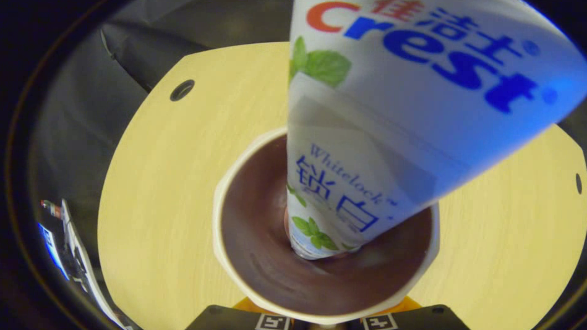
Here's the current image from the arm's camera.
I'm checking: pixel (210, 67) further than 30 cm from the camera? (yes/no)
yes
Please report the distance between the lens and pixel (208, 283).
approximately 22.7 cm
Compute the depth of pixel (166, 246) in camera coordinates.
approximately 26.1 cm
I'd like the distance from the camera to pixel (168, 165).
approximately 31.7 cm
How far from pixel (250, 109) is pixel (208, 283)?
approximately 31.9 cm
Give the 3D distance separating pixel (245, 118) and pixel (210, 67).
approximately 24.8 cm
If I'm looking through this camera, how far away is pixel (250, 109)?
approximately 31.9 cm
